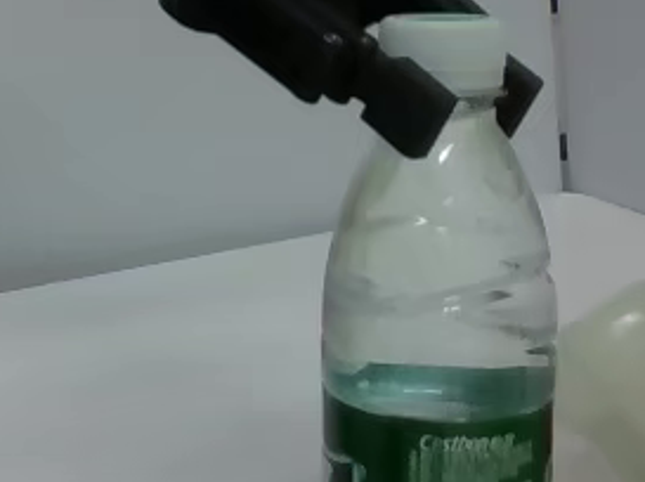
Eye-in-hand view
Prompt: To pick up the white cap seen at (464, 53), how wide is it across? Roughly is fine.
Response: Approximately 2 cm

Prompt: Whats the length of the white cap seen at (464, 53)
Roughly is fine.
Response: Approximately 3 cm

Prompt: Estimate the distance between the camera and the bottle. Roughly is fine.
Response: Approximately 36 cm

